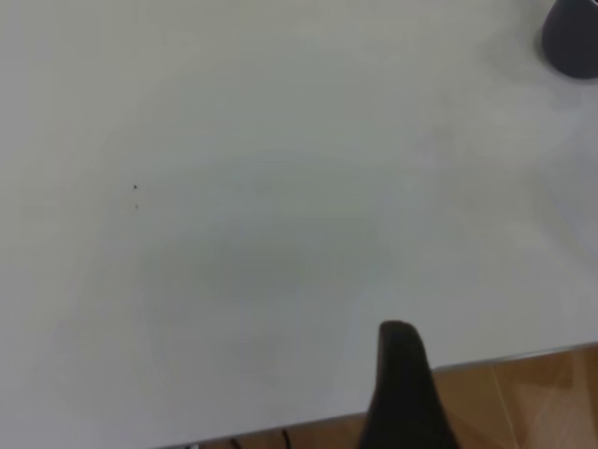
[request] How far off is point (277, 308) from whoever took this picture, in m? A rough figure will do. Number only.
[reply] 0.49
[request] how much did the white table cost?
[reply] i can't tell the table's price from a photo.
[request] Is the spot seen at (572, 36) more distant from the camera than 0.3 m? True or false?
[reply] True.
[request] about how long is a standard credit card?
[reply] about 8.6 cm
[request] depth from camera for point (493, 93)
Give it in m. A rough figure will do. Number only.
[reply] 0.59
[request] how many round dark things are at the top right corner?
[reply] just one
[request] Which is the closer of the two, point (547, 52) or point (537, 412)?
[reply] point (547, 52)
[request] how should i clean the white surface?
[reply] wipe it gently with a soft damp cloth
